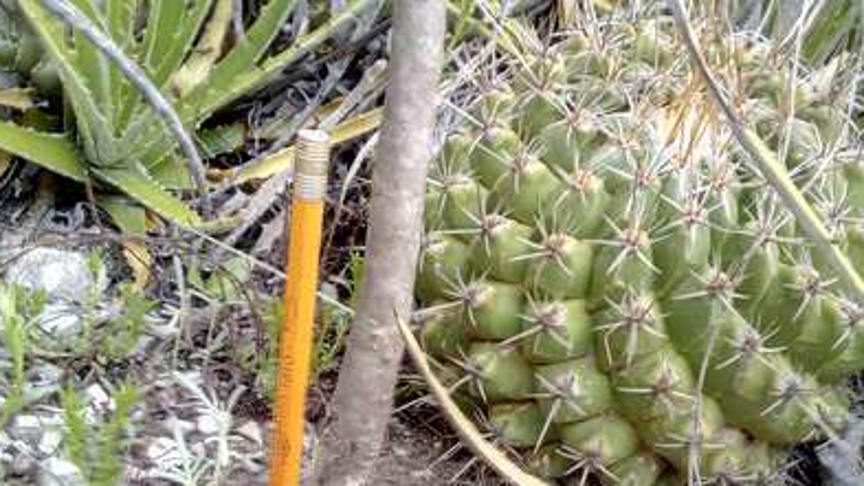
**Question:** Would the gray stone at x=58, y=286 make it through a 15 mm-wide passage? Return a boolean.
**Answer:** False

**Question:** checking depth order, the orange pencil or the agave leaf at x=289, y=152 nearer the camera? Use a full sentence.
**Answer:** Between the orange pencil and the agave leaf at x=289, y=152, the lens is nearest to the orange pencil.

